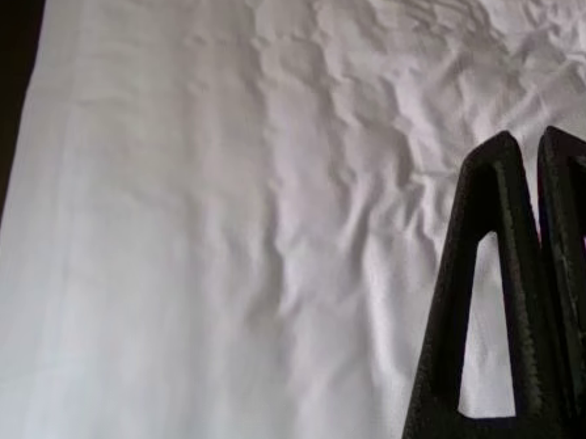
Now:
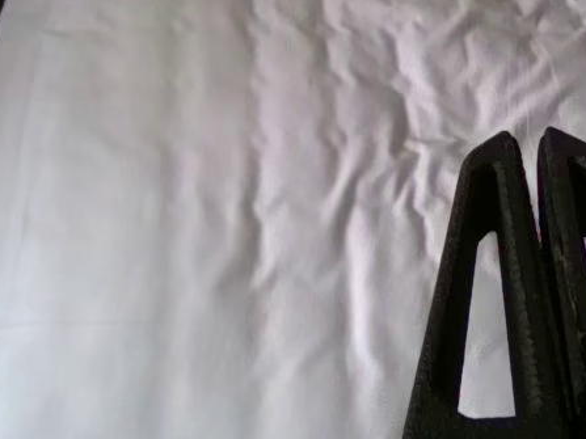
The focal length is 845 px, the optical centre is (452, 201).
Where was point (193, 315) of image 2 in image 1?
[226, 343]
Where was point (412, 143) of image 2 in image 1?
[417, 176]
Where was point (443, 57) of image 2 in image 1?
[440, 96]
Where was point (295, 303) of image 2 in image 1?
[320, 326]
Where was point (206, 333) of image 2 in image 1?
[240, 359]
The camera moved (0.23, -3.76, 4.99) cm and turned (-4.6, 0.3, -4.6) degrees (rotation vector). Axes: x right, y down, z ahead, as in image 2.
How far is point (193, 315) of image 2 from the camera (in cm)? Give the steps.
In image 1: (226, 343)
Lens distortion: small
Without the rotation = (226, 343) rotated by (4.6, -0.3, 4.6) degrees = (216, 256)
Disparity in y = 256 - 315 = -59 px
Pixels from centre = 256 - 201 = 55 px
Depth = (focal length × move down - pixels from centre × move ahead) / disparity = (845 × (-3.76) - 55 × 4.99) / (-59) = (-3177.2 - 274.45) / (-59) = -3451.65 / (-59) = 58.5 cm
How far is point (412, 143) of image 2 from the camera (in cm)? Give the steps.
In image 1: (417, 176)
Lens distortion: small
Without the rotation = (417, 176) rotated by (4.6, -0.3, 4.6) degrees = (417, 105)
Disparity in y = 105 - 143 = -38 px
Pixels from centre = 105 - 201 = -96 px
Depth = (focal length × move down - pixels from centre × move ahead) / disparity = (845 × (-3.76) - (-96) × 4.99) / (-38) = (-3177.2 - (-479.04)) / (-38) = -2698.16 / (-38) = 71.0 cm
